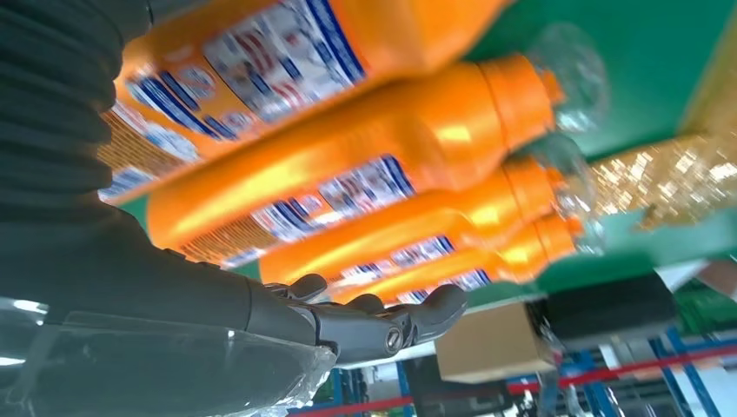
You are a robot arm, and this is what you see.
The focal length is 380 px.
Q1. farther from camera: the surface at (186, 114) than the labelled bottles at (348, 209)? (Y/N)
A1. N

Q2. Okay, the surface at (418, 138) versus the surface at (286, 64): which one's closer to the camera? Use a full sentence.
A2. Between the surface at (418, 138) and the surface at (286, 64), the one that comes first in depth is the surface at (286, 64).

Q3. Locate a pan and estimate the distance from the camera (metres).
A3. I can't see the pan here.

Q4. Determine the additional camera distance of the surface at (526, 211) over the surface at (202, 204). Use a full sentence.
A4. Compared with the surface at (202, 204), the surface at (526, 211) is farther from the lens by 0.068m.

